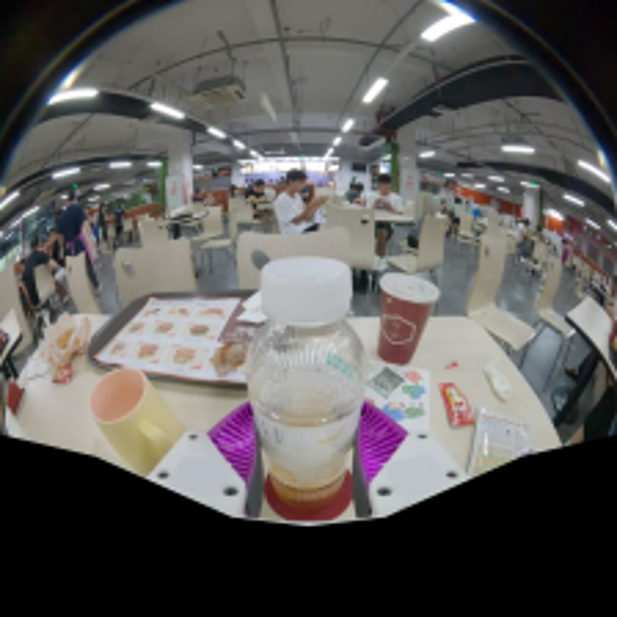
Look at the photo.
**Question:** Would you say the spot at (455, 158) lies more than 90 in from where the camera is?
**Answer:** Yes

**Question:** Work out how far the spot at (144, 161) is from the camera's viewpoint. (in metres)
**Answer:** The spot at (144, 161) sits about 4.955 m away.

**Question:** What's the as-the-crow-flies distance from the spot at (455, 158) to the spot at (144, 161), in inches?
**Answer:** I get 379.2 in.

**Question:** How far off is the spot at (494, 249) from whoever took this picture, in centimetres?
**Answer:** The spot at (494, 249) sits about 101.4 cm away.

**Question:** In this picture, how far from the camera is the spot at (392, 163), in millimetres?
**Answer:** Roughly 5398 mm from the viewpoint.

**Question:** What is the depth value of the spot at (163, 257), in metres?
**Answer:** The depth is 0.683 m.

